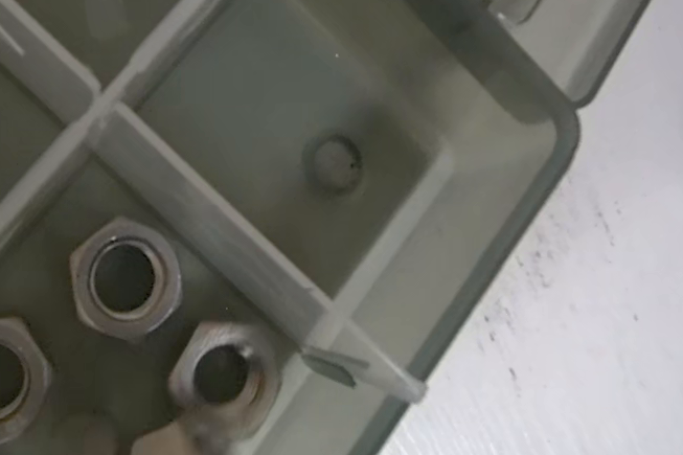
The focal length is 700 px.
> Tell me the width of the silver nut at (122,263) in the real world.
0.024 m.
> Let me know the depth of the grey-silver nut at (227,367).
0.166 m.
> How much is the distance from the grey-silver nut at (227,367) to the silver nut at (122,263)?
0.034 m.
